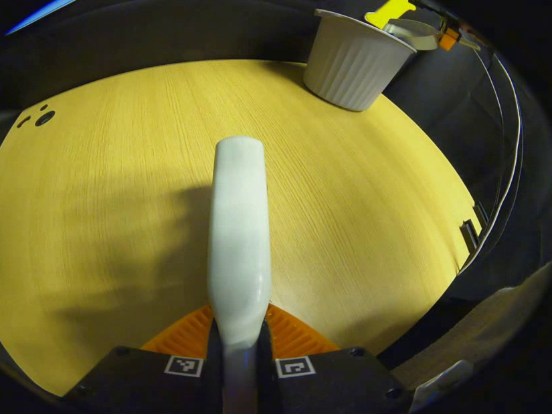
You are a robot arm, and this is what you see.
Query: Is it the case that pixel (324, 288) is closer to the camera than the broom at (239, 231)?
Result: no
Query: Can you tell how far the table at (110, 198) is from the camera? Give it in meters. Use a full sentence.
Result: In camera coordinates, the table at (110, 198) has a depth of 0.191 m.
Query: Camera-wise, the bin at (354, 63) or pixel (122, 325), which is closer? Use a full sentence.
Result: Of the bin at (354, 63) and pixel (122, 325), the camera is closer to pixel (122, 325).
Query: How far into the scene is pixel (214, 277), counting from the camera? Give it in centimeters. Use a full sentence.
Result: Pixel (214, 277) appears at a camera distance of 10.4 cm.
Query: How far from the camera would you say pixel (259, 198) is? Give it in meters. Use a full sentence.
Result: The camera is separated from pixel (259, 198) by 0.129 m.
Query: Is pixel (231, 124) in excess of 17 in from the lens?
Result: no
